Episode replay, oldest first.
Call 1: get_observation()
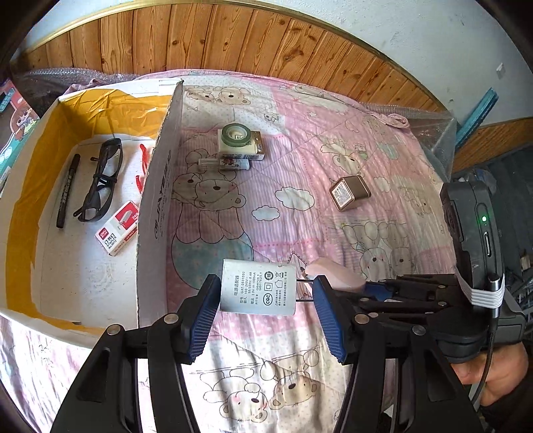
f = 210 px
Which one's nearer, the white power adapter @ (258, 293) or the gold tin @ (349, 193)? The white power adapter.
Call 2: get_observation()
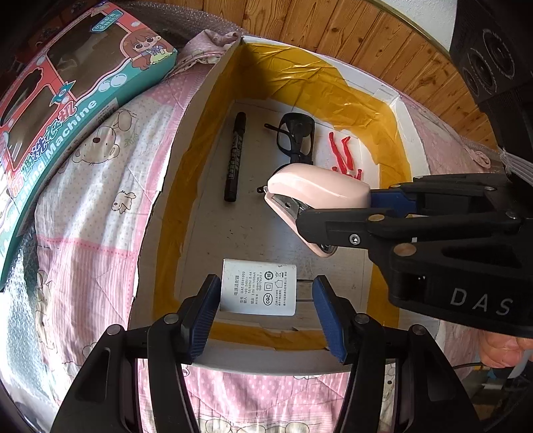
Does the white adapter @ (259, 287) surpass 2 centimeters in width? Yes.
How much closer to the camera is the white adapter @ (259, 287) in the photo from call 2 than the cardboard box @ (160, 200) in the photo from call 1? 7.5 centimeters.
